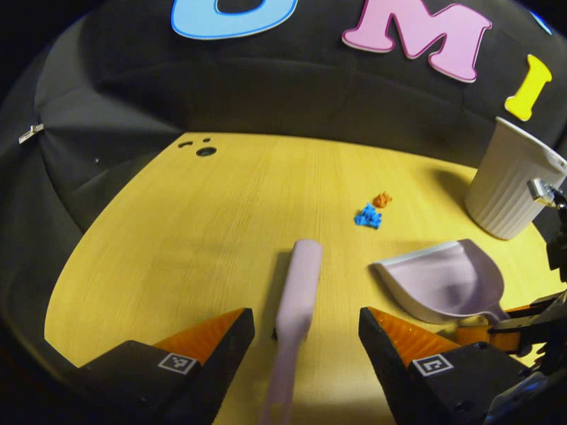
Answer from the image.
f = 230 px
Prompt: Range to pixel column 244, row 150?
Response: 52.3 cm.

Prompt: Range to pixel column 343, row 286?
Response: 26.2 cm.

Prompt: Range to pixel column 291, row 159?
Response: 50.1 cm.

Prompt: Range to pixel column 322, row 126?
Response: 55.7 cm.

Prompt: Range to pixel column 376, row 90?
Response: 45.4 cm.

Prompt: Range to pixel column 197, row 297?
Response: 24.2 cm.

